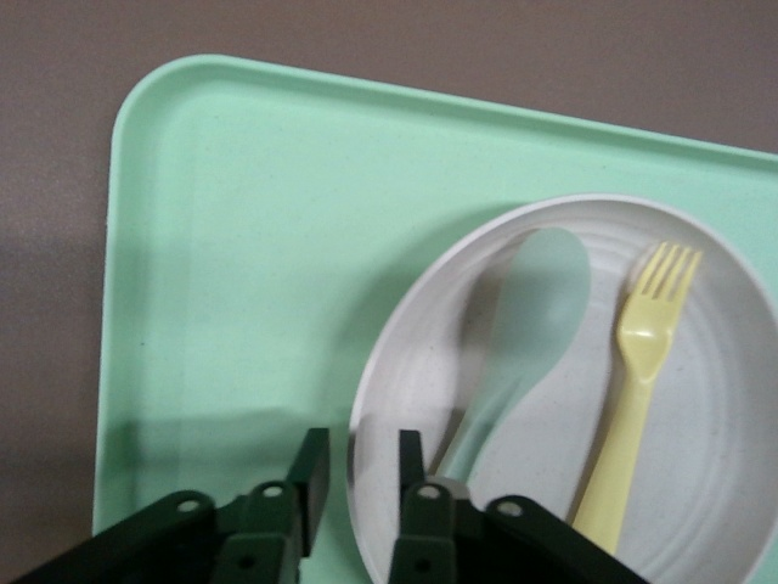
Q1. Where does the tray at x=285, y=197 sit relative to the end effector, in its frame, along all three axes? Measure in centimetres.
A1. left by 3.0, up by 9.8, forward by 1.9

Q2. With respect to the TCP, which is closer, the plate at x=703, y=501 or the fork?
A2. fork

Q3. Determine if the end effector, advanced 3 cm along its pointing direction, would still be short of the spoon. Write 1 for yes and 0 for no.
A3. 0

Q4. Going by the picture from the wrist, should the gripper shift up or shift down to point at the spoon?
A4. up

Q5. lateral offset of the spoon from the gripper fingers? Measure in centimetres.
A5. right by 6.5

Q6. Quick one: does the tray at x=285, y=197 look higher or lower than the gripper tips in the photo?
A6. higher

